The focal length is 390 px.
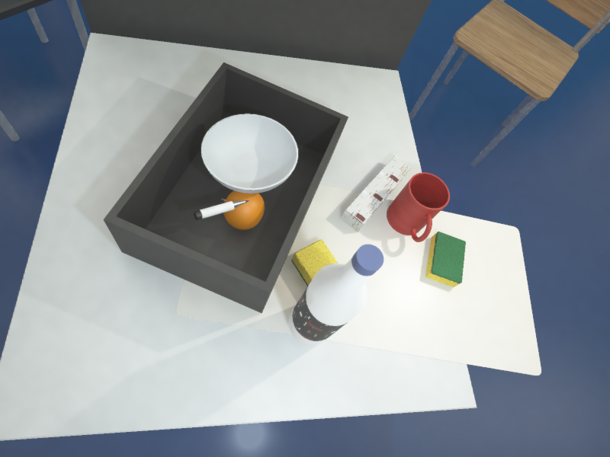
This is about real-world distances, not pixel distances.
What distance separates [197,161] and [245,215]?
18.8 cm

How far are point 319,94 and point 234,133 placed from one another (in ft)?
0.978

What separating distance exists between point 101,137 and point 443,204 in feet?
2.188

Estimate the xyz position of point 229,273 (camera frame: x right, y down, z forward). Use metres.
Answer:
(-0.109, 0.064, 0.551)

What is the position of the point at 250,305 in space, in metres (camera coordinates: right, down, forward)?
(-0.091, 0.129, 0.641)

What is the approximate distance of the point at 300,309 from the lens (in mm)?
559

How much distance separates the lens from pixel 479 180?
1.815 metres

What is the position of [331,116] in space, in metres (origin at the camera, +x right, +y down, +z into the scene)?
(0.050, -0.214, 0.732)

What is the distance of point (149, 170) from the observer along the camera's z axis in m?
0.600

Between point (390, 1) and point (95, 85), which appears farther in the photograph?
point (390, 1)

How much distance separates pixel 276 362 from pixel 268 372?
0.020m

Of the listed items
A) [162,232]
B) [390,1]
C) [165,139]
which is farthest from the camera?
[390,1]

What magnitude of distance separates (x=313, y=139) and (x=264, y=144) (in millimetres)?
126

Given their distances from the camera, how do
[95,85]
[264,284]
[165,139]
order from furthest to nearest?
[95,85] → [165,139] → [264,284]

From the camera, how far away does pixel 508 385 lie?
1.395m

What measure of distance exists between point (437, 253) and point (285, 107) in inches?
16.13

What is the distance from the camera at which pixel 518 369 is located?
701mm

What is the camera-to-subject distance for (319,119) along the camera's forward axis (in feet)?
2.459

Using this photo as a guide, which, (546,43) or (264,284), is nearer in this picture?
(264,284)

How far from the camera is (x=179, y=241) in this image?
681 mm

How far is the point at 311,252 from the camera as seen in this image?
26.99 inches

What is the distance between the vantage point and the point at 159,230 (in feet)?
2.238

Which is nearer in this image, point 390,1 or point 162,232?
point 162,232
